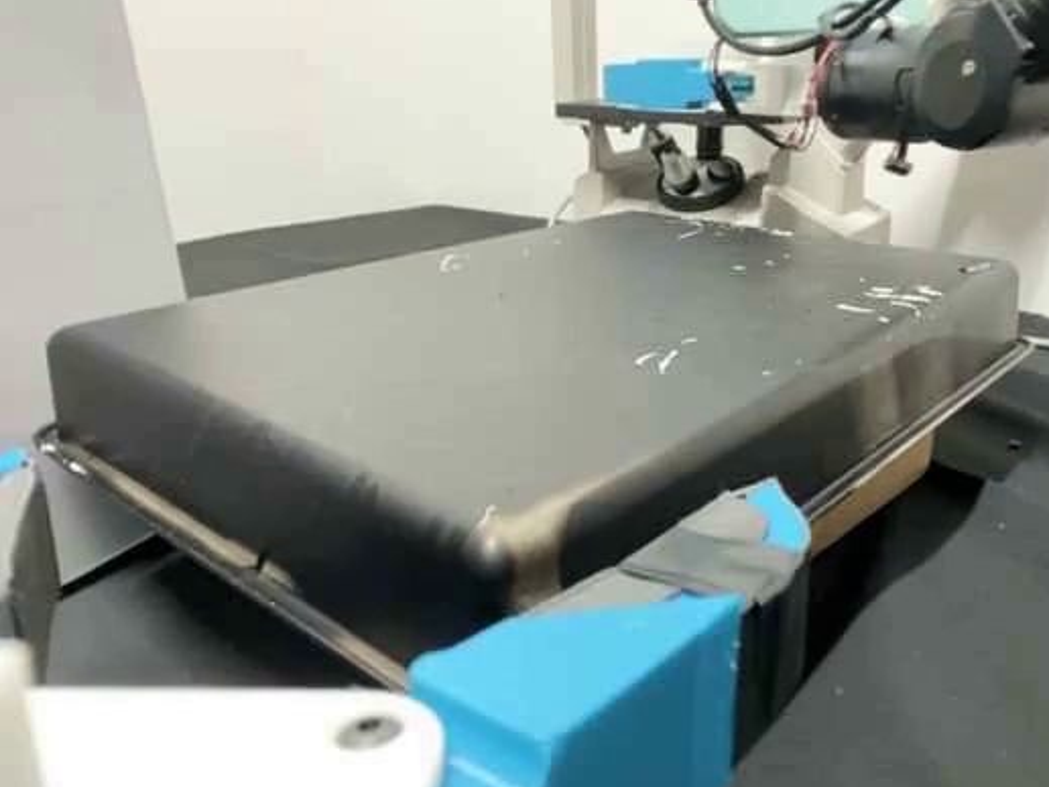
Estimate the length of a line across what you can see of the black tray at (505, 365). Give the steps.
Physical span ≈ 38.8 cm
Edges: (151, 521), (1016, 338)
Apparent span = √((1016 - 151)² + (521 - 338)²) = 884 px
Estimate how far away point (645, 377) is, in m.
0.303
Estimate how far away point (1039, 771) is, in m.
0.289
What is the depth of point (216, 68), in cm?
112.5
